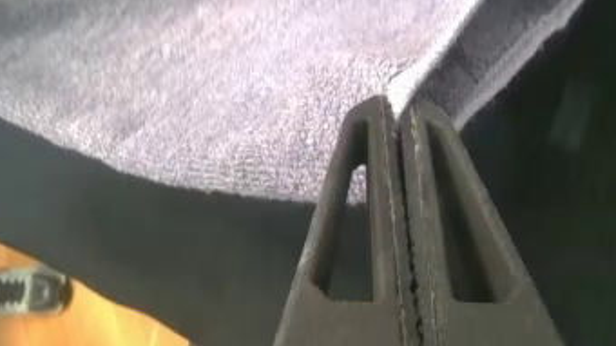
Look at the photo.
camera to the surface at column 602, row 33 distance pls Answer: 25.7 centimetres
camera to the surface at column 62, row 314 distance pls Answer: 150.7 centimetres
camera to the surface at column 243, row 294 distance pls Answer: 33.4 centimetres
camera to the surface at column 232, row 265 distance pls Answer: 34.1 centimetres
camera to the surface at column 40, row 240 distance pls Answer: 43.4 centimetres
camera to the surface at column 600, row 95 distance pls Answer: 25.5 centimetres
